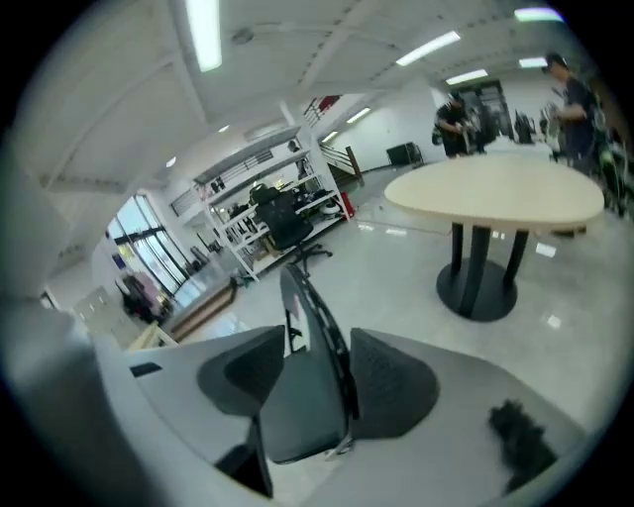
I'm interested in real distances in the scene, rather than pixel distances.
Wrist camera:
Give me the direct distance from the spot at pixel (x=190, y=251) to the spot at pixel (x=379, y=264).
Answer:
27.6 feet.
Quick check: how far is the spot at pixel (x=323, y=241) from the spot at pixel (x=369, y=237)?
Answer:
2.7 feet.
The spot at pixel (x=220, y=136) or the spot at pixel (x=369, y=237): which one is farther away from the camera?
Answer:
The spot at pixel (x=220, y=136).
What's the z-distance of the spot at pixel (x=379, y=264) from the camera?
Answer:
4.9 feet.
Order the spot at pixel (x=323, y=241) and the spot at pixel (x=265, y=207) by distance to the camera: which is closest?
Answer:
The spot at pixel (x=265, y=207).
What distance is the spot at pixel (x=190, y=251) from the camera at?
Answer:
19.9 feet.
